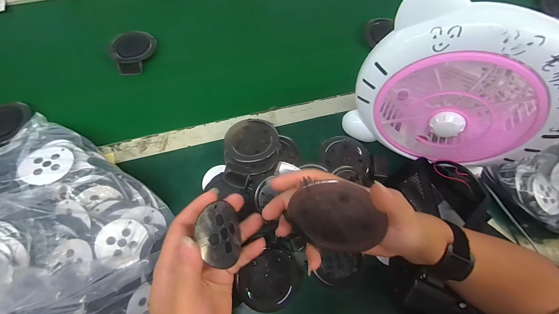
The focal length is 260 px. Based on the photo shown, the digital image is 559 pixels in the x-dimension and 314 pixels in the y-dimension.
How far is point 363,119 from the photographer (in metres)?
0.428

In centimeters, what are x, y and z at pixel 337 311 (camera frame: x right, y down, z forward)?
(8.5, 22.5, 37.6)

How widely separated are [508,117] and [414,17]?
171mm

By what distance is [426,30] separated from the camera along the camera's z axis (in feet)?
0.957

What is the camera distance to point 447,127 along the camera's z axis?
33.5 cm

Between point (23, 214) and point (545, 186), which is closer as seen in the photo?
point (23, 214)

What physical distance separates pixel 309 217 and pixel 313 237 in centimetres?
2.7

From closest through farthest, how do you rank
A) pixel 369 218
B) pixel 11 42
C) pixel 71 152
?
pixel 369 218, pixel 71 152, pixel 11 42

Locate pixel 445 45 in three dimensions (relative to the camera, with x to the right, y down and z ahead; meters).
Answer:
(0.186, -0.124, 0.288)

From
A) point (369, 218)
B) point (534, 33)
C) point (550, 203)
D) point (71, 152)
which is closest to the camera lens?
point (369, 218)

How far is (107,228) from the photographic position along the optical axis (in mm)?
341

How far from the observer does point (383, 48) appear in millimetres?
332

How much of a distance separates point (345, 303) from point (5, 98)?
81.4cm

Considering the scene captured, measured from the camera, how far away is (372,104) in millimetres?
388

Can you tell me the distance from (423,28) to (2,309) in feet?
1.677

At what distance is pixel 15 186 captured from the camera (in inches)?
13.09

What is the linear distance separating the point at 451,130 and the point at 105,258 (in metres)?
0.476

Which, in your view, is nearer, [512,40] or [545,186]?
[512,40]

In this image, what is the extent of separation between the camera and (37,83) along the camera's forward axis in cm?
61.9

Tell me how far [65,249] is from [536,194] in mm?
692

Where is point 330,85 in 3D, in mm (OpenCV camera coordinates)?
(129, -183, 659)

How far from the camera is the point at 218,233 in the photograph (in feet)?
0.792
